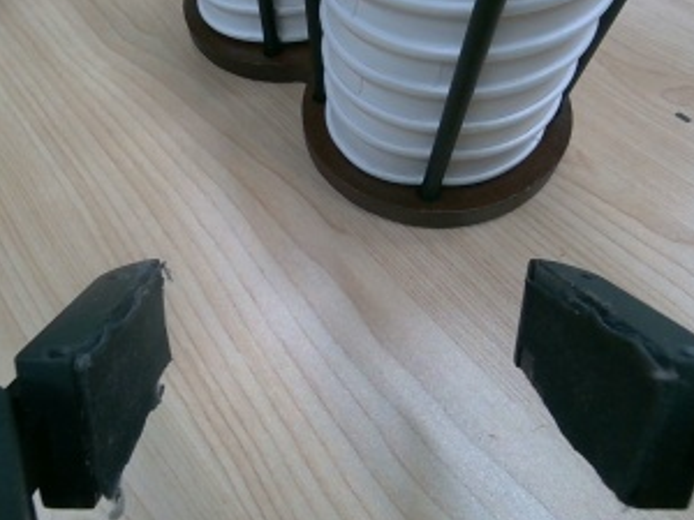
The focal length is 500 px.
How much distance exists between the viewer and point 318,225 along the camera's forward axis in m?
0.197

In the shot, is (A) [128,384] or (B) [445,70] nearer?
(A) [128,384]

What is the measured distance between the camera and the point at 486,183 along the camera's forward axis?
0.626 feet

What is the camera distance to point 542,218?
0.649 ft

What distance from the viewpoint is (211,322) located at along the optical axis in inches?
6.99

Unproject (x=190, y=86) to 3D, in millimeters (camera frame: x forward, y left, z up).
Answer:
(234, 75, 83)

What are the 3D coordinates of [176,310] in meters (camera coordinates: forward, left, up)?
(0.179, 0.062, -0.019)

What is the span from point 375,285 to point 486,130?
0.210 ft

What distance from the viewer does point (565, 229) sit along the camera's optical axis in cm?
19.5

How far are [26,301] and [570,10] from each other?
20.2 centimetres

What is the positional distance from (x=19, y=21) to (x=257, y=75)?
0.487ft

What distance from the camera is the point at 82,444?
63mm

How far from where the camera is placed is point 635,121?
8.68 inches

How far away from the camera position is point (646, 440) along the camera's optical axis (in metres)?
0.071

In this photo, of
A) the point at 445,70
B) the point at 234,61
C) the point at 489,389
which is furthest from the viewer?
the point at 234,61

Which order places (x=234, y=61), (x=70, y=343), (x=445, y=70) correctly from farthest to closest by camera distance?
(x=234, y=61)
(x=445, y=70)
(x=70, y=343)

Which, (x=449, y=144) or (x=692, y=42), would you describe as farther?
(x=692, y=42)

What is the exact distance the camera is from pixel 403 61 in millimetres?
144

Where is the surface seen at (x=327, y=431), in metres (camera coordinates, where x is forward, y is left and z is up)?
(0.160, 0.006, -0.055)

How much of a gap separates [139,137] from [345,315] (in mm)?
126

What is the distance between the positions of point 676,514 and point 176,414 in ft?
0.475

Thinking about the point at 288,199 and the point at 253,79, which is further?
the point at 253,79

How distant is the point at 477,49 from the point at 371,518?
132 mm
